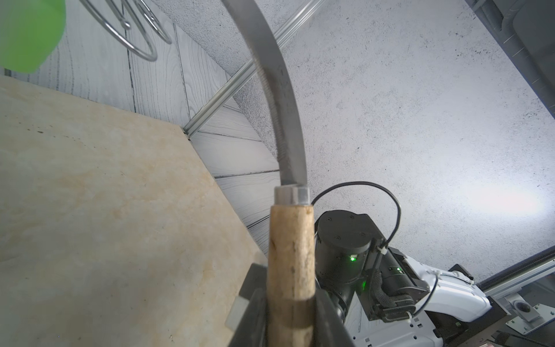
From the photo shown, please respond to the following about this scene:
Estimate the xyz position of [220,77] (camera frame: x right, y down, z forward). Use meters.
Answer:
(-0.220, -0.342, 0.667)

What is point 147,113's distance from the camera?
57.8cm

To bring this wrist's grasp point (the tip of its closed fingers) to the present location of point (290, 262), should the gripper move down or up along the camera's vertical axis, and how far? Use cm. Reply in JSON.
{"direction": "up", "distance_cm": 2.3}

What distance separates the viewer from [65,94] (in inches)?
15.22

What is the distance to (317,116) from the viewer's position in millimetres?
667

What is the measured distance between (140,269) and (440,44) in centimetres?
90.7

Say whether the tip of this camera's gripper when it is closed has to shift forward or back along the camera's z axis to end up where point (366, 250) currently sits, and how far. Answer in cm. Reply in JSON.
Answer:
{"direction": "forward", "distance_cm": 10.4}

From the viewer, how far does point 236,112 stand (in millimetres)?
710

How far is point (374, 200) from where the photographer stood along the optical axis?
2.122 ft

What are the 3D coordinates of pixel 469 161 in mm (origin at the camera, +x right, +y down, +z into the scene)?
(552, -64, 575)

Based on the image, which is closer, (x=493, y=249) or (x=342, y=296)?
(x=342, y=296)

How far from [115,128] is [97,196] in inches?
7.50

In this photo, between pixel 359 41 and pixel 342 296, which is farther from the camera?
pixel 359 41

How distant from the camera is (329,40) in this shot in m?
0.639

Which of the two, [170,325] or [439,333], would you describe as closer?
[170,325]

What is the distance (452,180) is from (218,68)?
80.9 cm

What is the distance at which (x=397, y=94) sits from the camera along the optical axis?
0.606m

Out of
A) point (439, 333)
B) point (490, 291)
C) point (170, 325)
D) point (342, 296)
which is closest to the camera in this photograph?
point (342, 296)

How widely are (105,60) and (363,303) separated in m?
0.652

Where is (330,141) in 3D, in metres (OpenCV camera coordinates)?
(0.159, -0.133, 0.665)

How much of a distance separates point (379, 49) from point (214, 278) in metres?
0.774

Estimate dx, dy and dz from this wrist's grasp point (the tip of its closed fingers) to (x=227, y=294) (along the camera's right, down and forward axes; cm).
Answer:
(-13.1, 19.3, 35.8)

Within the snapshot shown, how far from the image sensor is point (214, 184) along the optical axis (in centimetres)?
67.3

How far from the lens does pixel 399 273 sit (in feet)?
0.822

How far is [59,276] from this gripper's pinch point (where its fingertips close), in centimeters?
32.2

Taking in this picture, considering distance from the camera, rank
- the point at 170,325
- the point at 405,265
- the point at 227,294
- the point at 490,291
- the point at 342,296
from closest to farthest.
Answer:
the point at 342,296 < the point at 405,265 < the point at 170,325 < the point at 227,294 < the point at 490,291

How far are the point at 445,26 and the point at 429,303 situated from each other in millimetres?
706
